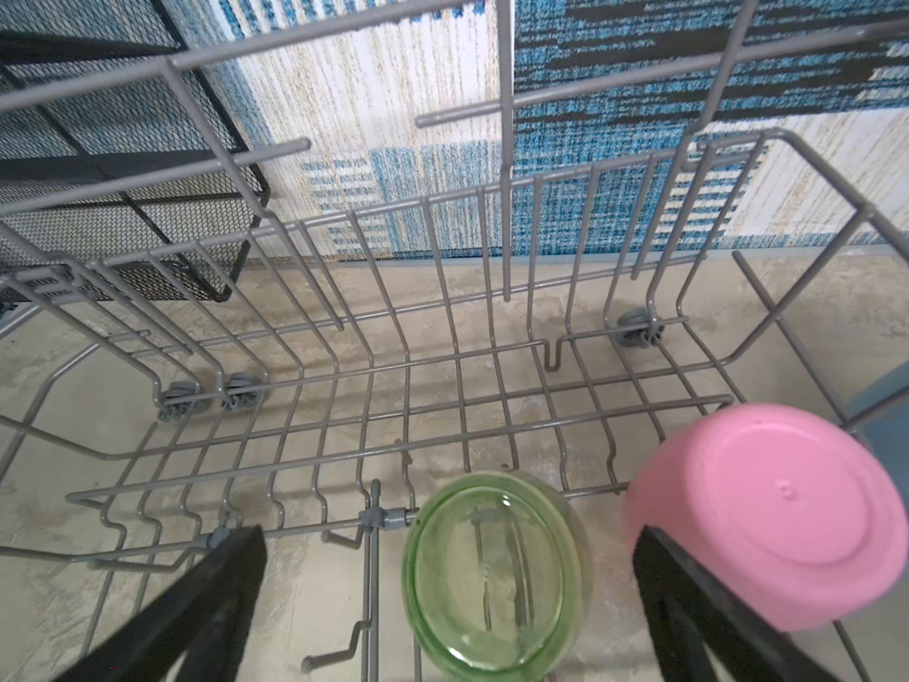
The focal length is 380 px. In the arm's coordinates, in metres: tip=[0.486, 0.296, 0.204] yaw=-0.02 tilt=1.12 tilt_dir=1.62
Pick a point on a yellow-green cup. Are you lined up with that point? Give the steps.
Yellow-green cup: pixel (493, 567)
Where the gripper would land if lowered straight down: (464, 581)
Gap right in the picture ≈ 0.010 m
Gap up in the picture ≈ 0.004 m
Picture right, in the arm's axes = (cos(yaw), sin(yaw)) = (cos(-0.02), sin(-0.02)) = (1.000, -0.020)
Picture up, in the arm's axes = (-sin(yaw), cos(yaw)) = (0.020, 1.000)
Move = gap right × picture right + gap up × picture up = 0.010 × (1.000, -0.020) + 0.004 × (0.020, 1.000) = (0.010, 0.004) m
New position = tip + move = (0.486, 0.296) + (0.010, 0.004) = (0.496, 0.300) m
Length of the move = √(0.010² + 0.004²) = 0.011 m
Lined up (within 0.02 m)? 0.011 < 0.02, so yes
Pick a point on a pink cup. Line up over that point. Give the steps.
Pink cup: pixel (771, 513)
Where the gripper would land if lowered straight down: (464, 581)
Gap right in the picture ≈ 0.099 m
Gap up in the picture ≈ 0.014 m
Picture right, in the arm's axes = (cos(yaw), sin(yaw)) = (cos(-0.02), sin(-0.02)) = (1.000, -0.020)
Picture up, in the arm's axes = (-sin(yaw), cos(yaw)) = (0.020, 1.000)
Move = gap right × picture right + gap up × picture up = 0.099 × (1.000, -0.020) + 0.014 × (0.020, 1.000) = (0.099, 0.012) m
New position = tip + move = (0.486, 0.296) + (0.099, 0.012) = (0.585, 0.308) m
Length of the move = √(0.099² + 0.012²) = 0.100 m
Lined up to begin with (within 0.02 m)? 0.100 ≥ 0.02, so no
